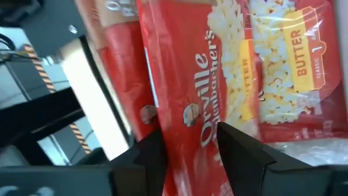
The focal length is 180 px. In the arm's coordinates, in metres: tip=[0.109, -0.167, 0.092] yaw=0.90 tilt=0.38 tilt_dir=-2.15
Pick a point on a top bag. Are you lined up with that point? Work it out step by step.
Top bag: pixel (234, 65)
Spot straight below the gripper: (191, 129)
Offset right in the picture ≈ 0.017 m
Offset up in the picture ≈ 0.033 m
Picture right, in the arm's axes = (cos(yaw), sin(yaw)) = (cos(0.90), sin(0.90)) = (0.622, 0.783)
Picture up, in the arm's axes = (-sin(yaw), cos(yaw)) = (-0.783, 0.622)
Move = offset right × picture right + offset up × picture up = 0.017 × (0.622, 0.783) + 0.033 × (-0.783, 0.622) = (-0.015, 0.034) m
Target = tip + move = (0.109, -0.167) + (-0.015, 0.034) = (0.094, -0.133) m
Distance to move = √((-0.015)² + 0.034²) = 0.037 m
Lined up (within 0.02 m)? 0.037 ≥ 0.02, so no
